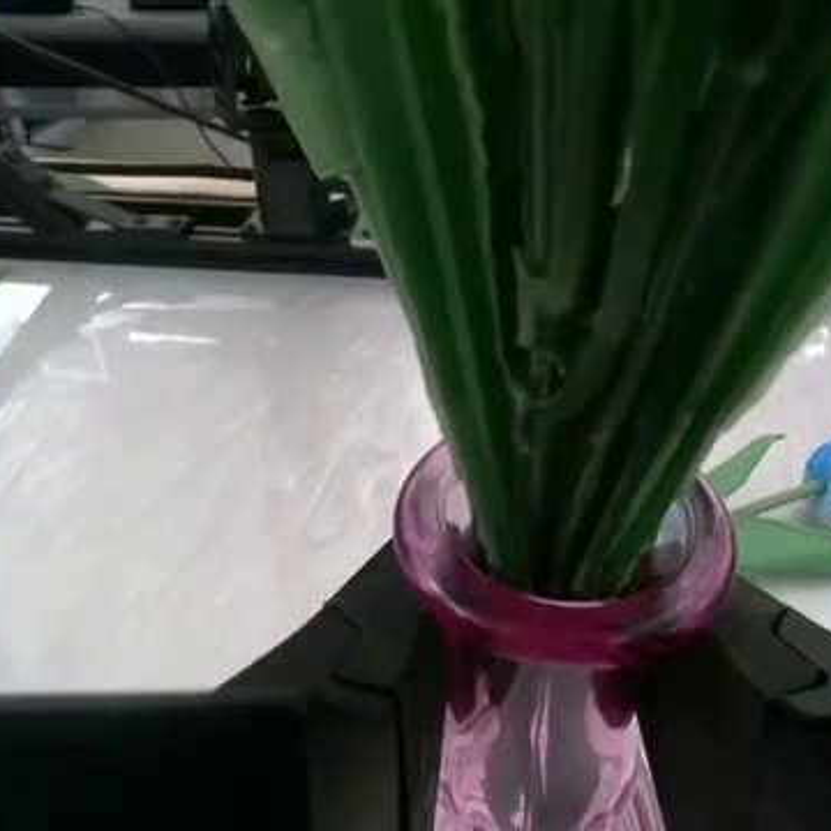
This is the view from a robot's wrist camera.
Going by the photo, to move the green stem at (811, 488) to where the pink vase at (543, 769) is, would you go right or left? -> left
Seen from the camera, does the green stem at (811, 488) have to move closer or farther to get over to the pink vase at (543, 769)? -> closer
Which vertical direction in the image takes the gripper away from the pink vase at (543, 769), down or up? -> up
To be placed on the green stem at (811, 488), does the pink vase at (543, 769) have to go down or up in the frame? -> up
